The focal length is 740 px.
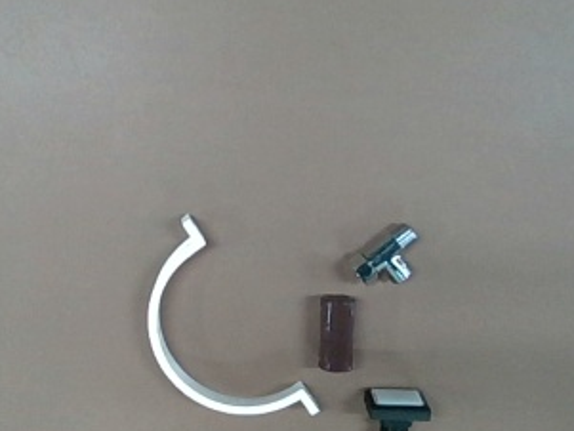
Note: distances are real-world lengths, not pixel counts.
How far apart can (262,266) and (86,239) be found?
0.152 meters

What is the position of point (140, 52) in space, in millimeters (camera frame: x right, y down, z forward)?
(-122, -135, 606)

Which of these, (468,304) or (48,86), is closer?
(48,86)

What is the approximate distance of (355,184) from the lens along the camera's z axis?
63.3cm

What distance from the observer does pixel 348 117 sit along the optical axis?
626 mm

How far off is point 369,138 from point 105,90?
223 millimetres

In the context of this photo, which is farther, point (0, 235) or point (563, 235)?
point (563, 235)

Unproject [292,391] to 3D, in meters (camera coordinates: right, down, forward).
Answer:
(0.004, 0.151, 0.632)

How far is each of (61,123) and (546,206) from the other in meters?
0.413

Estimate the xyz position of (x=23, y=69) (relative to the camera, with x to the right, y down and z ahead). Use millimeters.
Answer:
(-220, -122, 599)

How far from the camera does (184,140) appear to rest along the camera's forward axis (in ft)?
2.024

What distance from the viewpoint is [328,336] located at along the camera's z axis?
0.621 metres

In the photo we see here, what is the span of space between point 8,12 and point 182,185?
0.203 m

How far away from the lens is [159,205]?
621 millimetres

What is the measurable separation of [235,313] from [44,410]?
0.191 metres

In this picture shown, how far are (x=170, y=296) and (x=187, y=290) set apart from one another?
1.6cm

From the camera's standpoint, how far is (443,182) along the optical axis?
0.639 meters

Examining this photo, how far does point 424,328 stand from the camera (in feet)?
2.137

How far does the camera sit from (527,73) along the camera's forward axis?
63.4 cm

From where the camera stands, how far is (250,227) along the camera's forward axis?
629mm

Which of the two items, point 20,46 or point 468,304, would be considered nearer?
point 20,46
